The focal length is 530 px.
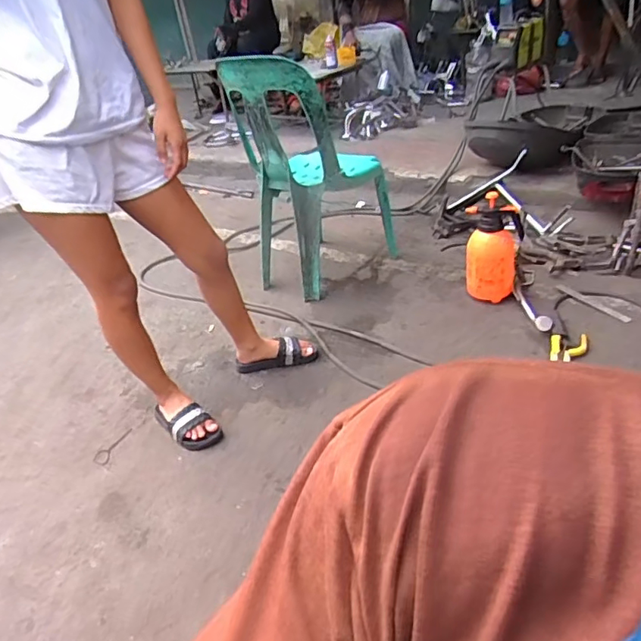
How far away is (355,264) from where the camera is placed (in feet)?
6.62

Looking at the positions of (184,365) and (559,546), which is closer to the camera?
(559,546)

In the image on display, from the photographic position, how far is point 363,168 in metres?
1.77

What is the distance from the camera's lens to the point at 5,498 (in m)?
1.20

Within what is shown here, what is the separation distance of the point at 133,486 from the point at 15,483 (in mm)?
308

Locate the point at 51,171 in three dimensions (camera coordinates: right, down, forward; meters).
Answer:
(-0.461, -0.255, 0.902)

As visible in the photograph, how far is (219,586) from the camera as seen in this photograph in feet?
3.15

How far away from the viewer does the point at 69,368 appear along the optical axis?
1.64m

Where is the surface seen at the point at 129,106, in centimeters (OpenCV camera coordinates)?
(-35.8, -40.3, 99.2)

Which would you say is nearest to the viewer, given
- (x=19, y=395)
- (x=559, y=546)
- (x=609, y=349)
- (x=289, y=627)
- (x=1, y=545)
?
(x=559, y=546)

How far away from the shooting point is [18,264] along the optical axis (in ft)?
8.02

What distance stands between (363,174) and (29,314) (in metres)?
1.35

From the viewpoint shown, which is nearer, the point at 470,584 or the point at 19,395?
the point at 470,584

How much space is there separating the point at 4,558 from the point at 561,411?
1.22m

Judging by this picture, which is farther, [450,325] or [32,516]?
[450,325]

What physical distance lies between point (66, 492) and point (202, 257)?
24.31 inches

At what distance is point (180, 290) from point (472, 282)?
1096mm

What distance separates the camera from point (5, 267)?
242.5cm

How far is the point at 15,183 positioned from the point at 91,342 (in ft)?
3.13

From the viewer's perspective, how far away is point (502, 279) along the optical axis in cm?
159.7

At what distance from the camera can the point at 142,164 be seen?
1044mm

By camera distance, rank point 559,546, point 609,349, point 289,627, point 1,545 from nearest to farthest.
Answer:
1. point 559,546
2. point 289,627
3. point 1,545
4. point 609,349

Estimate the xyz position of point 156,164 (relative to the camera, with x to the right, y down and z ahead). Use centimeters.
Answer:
(-32.9, -31.4, 105.7)
